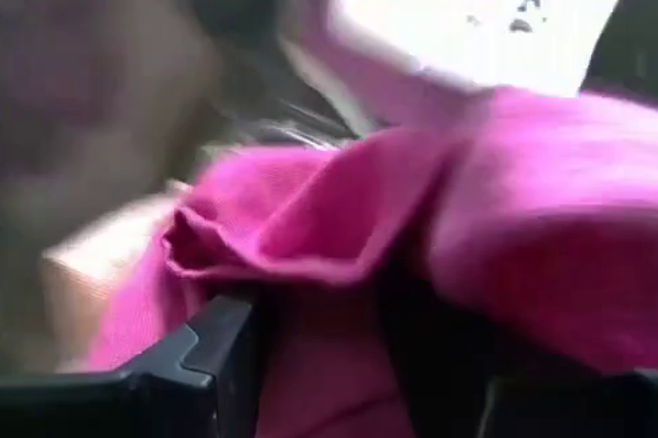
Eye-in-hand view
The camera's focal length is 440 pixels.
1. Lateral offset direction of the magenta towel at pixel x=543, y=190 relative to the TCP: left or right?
Right
